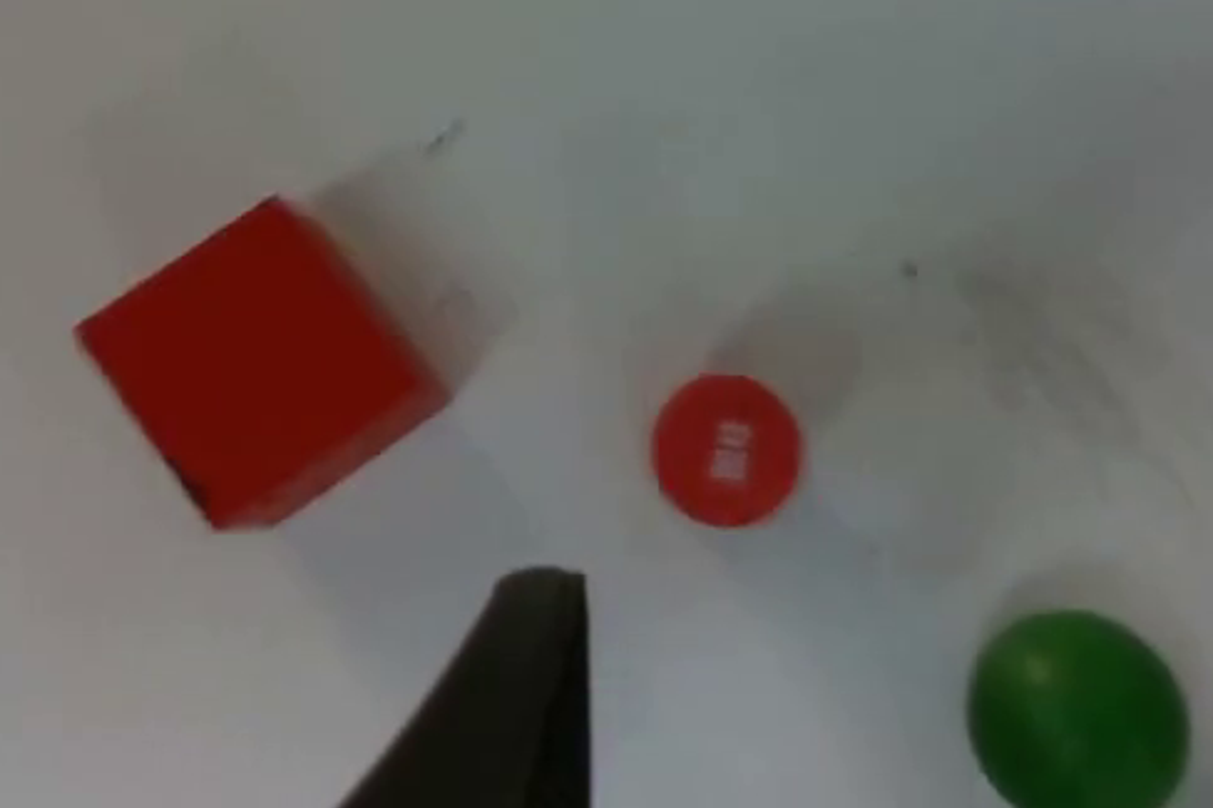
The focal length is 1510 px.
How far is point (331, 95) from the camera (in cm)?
36.0
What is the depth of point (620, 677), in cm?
33.8
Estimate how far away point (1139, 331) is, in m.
0.354
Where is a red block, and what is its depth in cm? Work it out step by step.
Location: (264, 371)
Endpoints: (184, 256), (342, 476)
Span in pixels = sqrt((342 - 184)^2 + (476 - 256)^2) = 271 px
Real span: about 5.6 cm
Distance = focal length * real span / span in pixels = 1510 * 5.6 / 271 = 31.2 cm
